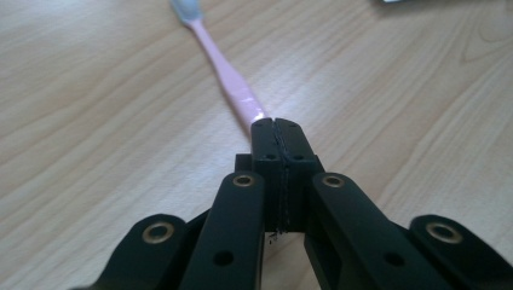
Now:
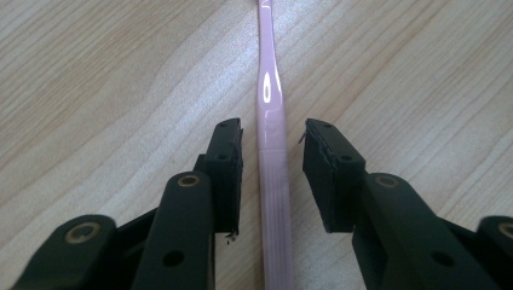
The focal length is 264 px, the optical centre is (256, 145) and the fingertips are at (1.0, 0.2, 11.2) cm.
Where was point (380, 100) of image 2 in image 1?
[303, 106]
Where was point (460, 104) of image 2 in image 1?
[376, 112]
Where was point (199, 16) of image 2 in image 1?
[148, 39]
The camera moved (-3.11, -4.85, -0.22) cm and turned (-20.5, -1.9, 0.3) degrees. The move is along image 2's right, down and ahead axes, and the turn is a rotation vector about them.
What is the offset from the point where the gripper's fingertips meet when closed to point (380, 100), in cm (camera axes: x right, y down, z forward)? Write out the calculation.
In image 1: (303, 106)
Lens distortion: small
With the camera's turn undone = (303, 106) rotated by (20.5, 1.9, -0.3) degrees = (318, -2)
Disparity in y = -2 - 100 = -102 px
Pixels from centre = -2 - 145 = -147 px
Depth = (focal length * move down - pixels from centre * move ahead) / disparity = (264 * (-4.85) - (-147) * (-0.22)) / (-102) = (-1280.4 - 32.34) / (-102) = -1312.74 / (-102) = 12.9 cm
Right of the camera = (x - centre x) * depth / focal length = (380 - 256) * 12.9 / 264 = 6.1 cm
Down from the camera = (y - centre y) * depth / focal length = (100 - 145) * 12.9 / 264 = -2.2 cm
From the fingertips = (right, down, depth) - fingertips = (6.1, -2.2, 12.9) - (1.0, 0.2, 11.2) = (5.1, -2.4, 1.7) cm
Would the fingertips close on that exact spot? no
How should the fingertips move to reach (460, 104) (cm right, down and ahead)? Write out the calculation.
In image 1: (376, 112)
Lens distortion: small
With the camera's turn undone = (376, 112) rotated by (20.5, 1.9, -0.3) degrees = (402, 4)
Disparity in y = 4 - 104 = -100 px
Pixels from centre = 4 - 145 = -141 px
Depth = (focal length * move down - pixels from centre * move ahead) / disparity = (264 * (-4.85) - (-141) * (-0.22)) / (-100) = (-1280.4 - 31.02) / (-100) = -1311.42 / (-100) = 13.1 cm
Right of the camera = (x - centre x) * depth / focal length = (460 - 256) * 13.1 / 264 = 10.1 cm
Down from the camera = (y - centre y) * depth / focal length = (104 - 145) * 13.1 / 264 = -2.0 cm
From the fingertips = (right, down, depth) - fingertips = (10.1, -2.0, 13.1) - (1.0, 0.2, 11.2) = (9.1, -2.2, 1.9) cm
Would the fingertips close on that exact spot? no
